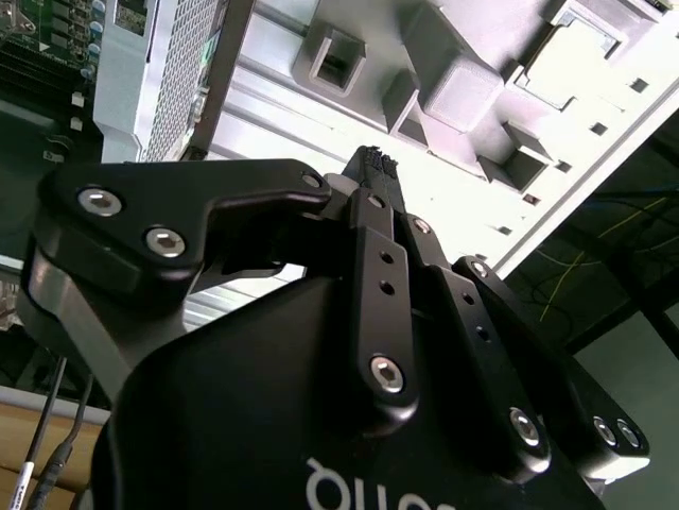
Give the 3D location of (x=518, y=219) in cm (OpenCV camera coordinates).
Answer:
(17.7, -3.3, 41.0)

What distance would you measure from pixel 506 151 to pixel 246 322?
0.338 metres

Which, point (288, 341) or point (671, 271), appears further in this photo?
point (671, 271)

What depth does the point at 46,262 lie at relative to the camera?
7.5cm

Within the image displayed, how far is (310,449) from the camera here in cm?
6.1

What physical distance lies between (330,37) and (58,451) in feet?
1.681

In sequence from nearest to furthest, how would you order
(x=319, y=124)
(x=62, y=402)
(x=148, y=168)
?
(x=148, y=168)
(x=319, y=124)
(x=62, y=402)

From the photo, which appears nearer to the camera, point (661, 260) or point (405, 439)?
point (405, 439)

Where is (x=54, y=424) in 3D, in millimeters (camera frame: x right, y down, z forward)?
(-659, 398, 969)

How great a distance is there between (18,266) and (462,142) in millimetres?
318

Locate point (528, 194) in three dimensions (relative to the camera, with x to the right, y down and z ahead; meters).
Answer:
(0.179, -0.055, 0.391)

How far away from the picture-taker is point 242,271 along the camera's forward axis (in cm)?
10.7

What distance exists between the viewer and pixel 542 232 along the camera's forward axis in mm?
417

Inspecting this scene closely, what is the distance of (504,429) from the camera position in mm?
72

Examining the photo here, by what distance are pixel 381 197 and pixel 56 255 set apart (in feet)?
0.296

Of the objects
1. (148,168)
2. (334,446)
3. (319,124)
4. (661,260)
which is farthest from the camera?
(661,260)

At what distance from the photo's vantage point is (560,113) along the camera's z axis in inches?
12.59

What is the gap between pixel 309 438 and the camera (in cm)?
6.3

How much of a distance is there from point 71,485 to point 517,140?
4.490 feet

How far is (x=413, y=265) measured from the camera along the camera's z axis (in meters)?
0.120

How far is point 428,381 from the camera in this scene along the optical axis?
0.086 meters

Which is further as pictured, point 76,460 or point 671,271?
point 671,271

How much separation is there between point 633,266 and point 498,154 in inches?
58.92
